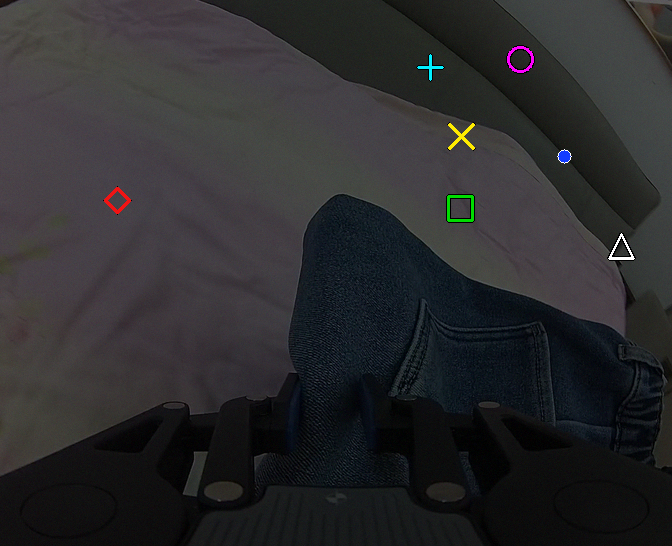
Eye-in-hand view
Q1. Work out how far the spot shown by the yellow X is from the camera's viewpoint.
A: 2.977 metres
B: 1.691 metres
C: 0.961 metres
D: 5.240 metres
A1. C

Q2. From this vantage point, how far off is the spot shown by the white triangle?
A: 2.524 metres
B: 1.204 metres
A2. B

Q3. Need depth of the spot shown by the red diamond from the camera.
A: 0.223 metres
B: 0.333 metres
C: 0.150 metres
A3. B

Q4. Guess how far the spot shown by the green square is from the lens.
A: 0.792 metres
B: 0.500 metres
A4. A

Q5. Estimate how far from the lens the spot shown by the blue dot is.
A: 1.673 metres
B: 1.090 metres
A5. B

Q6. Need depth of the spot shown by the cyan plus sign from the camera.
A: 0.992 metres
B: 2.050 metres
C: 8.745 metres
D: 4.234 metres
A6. A

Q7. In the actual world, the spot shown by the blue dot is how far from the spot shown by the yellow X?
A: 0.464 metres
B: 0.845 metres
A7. A

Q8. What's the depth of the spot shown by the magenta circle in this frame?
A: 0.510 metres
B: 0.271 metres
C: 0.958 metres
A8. C

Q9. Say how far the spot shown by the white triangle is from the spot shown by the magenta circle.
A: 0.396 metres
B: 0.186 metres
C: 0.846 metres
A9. C

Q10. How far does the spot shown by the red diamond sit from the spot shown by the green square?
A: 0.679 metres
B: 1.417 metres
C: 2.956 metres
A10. A

